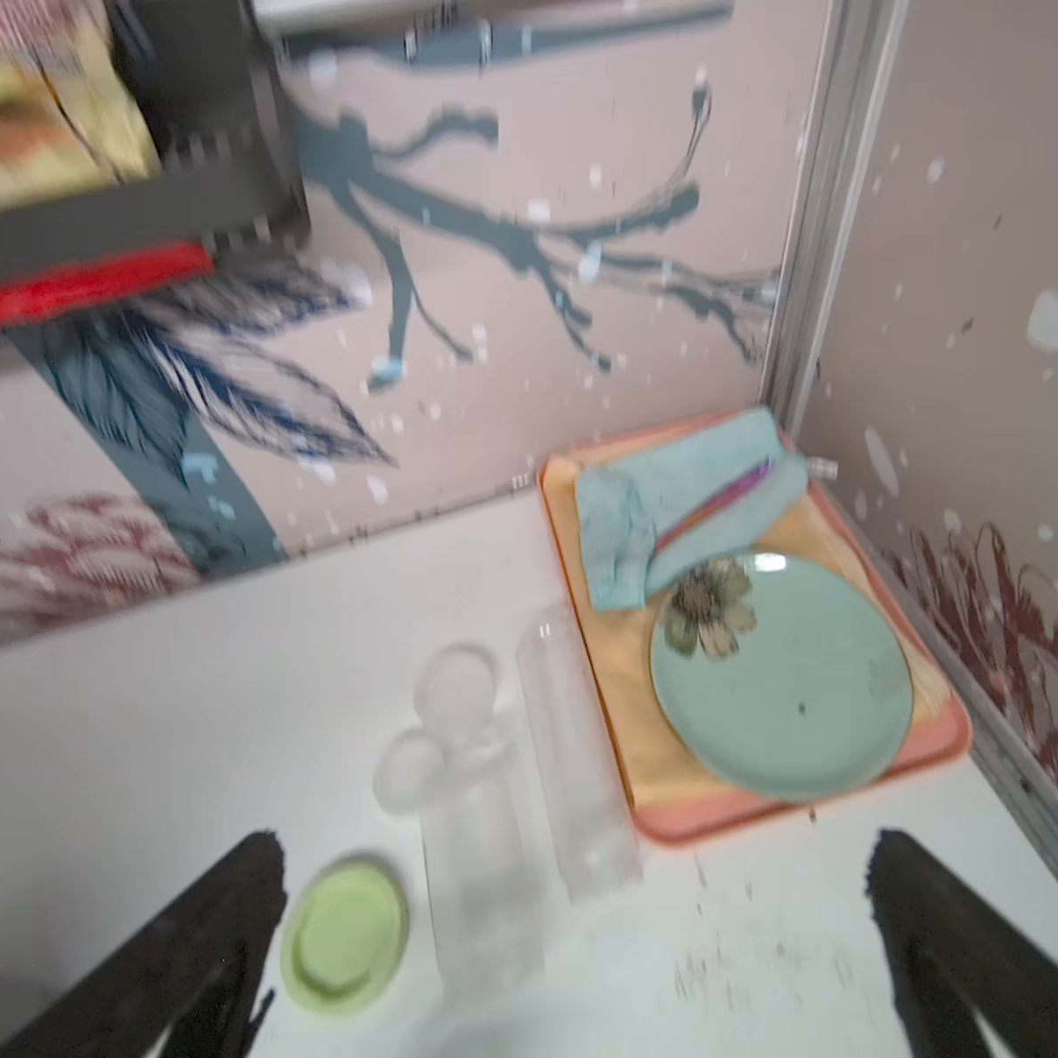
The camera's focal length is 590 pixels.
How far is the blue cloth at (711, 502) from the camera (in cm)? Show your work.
True size ≈ 23.7 cm
Endpoints: (581, 549), (806, 468)
Apparent size = √((806 − 581)² + (549 − 468)²) = 239 px
Distance from the camera = focal length × true size ÷ apparent size = 590 × 23.7 ÷ 239 = 58.5 cm
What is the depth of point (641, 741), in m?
0.448
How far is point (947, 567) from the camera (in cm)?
52.4
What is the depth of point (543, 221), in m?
0.495
